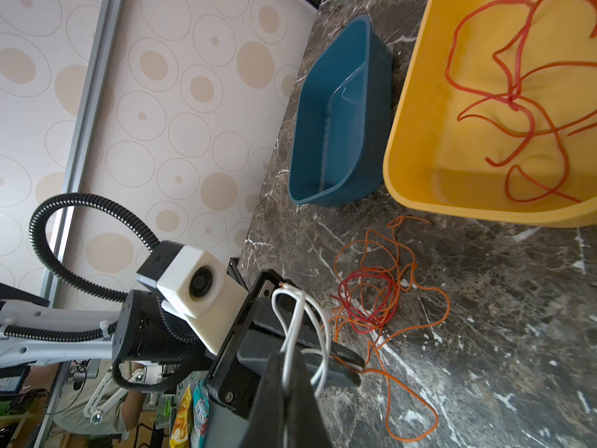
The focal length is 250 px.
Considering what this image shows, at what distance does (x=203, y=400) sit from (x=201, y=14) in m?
0.903

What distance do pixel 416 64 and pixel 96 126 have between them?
25.58 inches

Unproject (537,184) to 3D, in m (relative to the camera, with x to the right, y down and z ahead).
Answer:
(0.180, -0.028, 0.198)

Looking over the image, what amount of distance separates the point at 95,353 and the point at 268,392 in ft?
1.034

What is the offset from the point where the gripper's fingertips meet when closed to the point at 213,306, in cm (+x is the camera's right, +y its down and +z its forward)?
(-5.4, 0.4, 7.8)

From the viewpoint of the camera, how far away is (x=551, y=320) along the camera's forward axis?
181 millimetres

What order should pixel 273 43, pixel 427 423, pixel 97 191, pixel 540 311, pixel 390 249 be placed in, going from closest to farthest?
pixel 540 311 < pixel 427 423 < pixel 390 249 < pixel 97 191 < pixel 273 43

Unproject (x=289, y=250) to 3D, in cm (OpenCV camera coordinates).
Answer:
(-1.9, 4.9, 49.7)

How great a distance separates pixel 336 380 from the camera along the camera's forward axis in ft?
0.495

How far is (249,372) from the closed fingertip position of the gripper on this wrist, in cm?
10.3

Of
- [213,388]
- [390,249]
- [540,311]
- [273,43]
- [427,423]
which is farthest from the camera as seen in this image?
[273,43]

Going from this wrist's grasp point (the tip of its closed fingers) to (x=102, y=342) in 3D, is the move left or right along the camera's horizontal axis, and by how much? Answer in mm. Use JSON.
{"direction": "left", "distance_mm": 220}

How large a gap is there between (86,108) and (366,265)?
641 mm

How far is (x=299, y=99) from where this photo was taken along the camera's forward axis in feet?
1.468

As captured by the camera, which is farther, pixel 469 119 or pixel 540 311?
pixel 469 119

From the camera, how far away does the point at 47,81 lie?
0.492m

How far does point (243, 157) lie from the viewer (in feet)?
2.348

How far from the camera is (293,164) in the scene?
41.9cm

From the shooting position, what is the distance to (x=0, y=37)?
1.465ft

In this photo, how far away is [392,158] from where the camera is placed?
0.817 ft

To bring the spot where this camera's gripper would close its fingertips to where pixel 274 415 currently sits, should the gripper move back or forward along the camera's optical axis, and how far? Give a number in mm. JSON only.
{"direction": "back", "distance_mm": 30}

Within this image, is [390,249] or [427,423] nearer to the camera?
[427,423]

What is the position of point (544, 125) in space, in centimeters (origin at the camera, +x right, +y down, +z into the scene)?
(19.2, -7.2, 20.4)

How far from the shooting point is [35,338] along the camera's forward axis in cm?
25.5

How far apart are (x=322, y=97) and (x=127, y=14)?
0.468 meters

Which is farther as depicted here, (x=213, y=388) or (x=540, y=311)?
(x=540, y=311)

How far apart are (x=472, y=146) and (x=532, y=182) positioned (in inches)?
2.37
